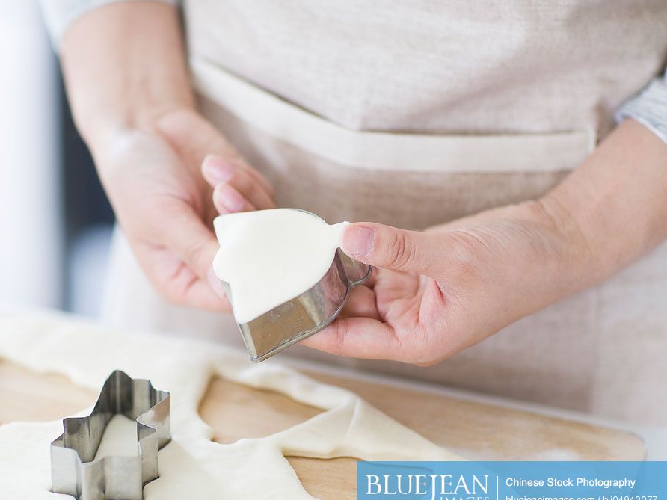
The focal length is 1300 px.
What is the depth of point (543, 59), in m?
0.674
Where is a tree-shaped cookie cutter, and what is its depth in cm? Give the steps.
Position in the image: (91, 436)
Edge pixels: (73, 495), (155, 389)
Span in pixels = sqrt((155 - 73)^2 + (495 - 389)^2) = 134 px
Actual span ≈ 6.4 cm
Distance from the camera = focal length * actual span / span in pixels = 1300 * 6.4 / 134 = 62.1 cm
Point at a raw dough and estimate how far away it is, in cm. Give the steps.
Position in the image: (272, 256)
Edge pixels: (220, 279), (348, 223)
Span in pixels = sqrt((348 - 220)^2 + (279 - 223)^2) = 140 px
Actual span ≈ 6.6 cm
Distance from the camera = focal length * actual span / span in pixels = 1300 * 6.6 / 140 = 61.3 cm
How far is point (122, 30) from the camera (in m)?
0.794
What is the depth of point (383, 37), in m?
0.695
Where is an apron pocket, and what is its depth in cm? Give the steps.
Position in the image: (390, 143)
Edge pixels: (196, 89), (573, 168)
Span in pixels = sqrt((573 - 196)^2 + (168 - 89)^2) = 385 px
Actual span ≈ 21.1 cm
Distance from the camera = focal length * actual span / span in pixels = 1300 * 21.1 / 385 = 71.2 cm
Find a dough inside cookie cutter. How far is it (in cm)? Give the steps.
Position in the image: (276, 272)
Edge pixels: (259, 210), (307, 335)
Span in pixels = sqrt((307 - 259)^2 + (335 - 210)^2) = 134 px
Actual span ≈ 6.4 cm
Distance from the camera = focal length * actual span / span in pixels = 1300 * 6.4 / 134 = 62.1 cm
